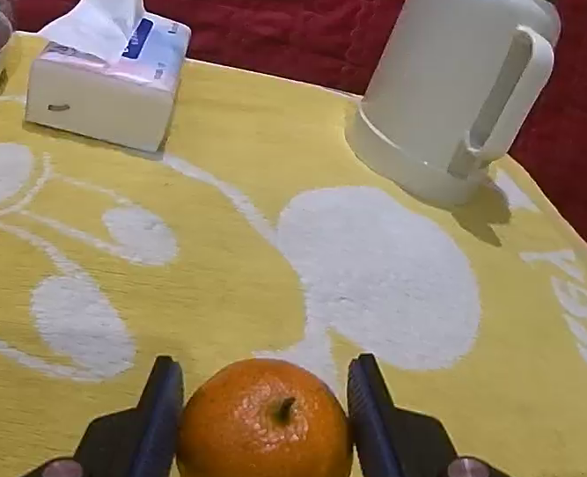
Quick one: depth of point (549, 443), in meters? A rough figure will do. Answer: ~0.26m
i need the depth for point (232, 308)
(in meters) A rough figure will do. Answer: ~0.26m
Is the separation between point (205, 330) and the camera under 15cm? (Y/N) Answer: N
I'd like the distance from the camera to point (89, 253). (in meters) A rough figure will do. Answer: ~0.25m
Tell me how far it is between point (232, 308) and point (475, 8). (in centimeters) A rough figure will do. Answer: ~27cm
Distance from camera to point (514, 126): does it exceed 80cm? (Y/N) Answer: N
